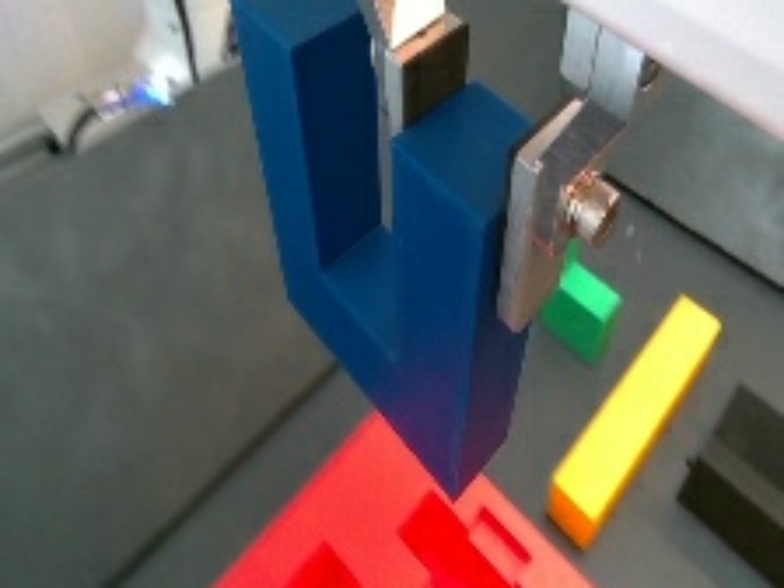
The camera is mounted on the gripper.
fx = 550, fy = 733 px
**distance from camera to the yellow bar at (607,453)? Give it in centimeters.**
40.9cm

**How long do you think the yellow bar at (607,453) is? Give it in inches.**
7.9in

